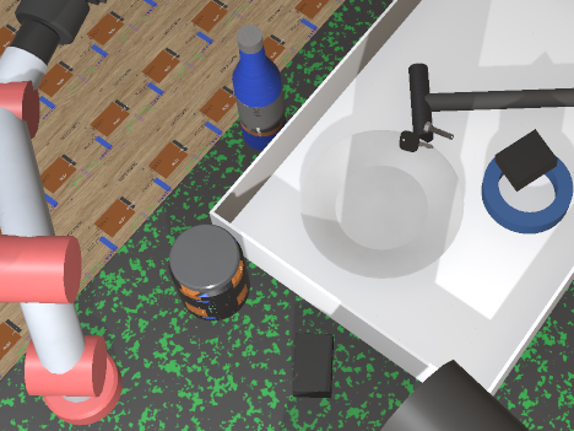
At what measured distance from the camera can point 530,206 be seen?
4.636 ft

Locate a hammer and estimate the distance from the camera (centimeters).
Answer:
[498, 98], 145.4 centimeters

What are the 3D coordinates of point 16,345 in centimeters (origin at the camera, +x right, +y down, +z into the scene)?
(-56.8, 27.2, 236.8)

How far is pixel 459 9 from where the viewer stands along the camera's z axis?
60.89 inches

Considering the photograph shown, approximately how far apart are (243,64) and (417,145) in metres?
0.265

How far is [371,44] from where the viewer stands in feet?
4.874

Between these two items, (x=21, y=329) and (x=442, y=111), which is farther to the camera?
(x=21, y=329)

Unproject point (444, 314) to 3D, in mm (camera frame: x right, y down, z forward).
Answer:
(195, 123, 1360)

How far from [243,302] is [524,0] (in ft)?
1.955

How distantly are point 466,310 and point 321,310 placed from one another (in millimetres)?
179

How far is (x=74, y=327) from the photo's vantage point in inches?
47.29

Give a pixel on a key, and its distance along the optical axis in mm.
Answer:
(411, 141), 1426 mm

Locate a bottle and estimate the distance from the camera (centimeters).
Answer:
(258, 90), 134.0 centimeters

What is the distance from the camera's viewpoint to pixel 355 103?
4.897 feet

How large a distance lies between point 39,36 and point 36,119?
9.8 centimetres

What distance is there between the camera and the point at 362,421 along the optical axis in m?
1.316

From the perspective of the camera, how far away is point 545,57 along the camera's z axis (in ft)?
4.939

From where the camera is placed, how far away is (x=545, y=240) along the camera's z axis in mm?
1393
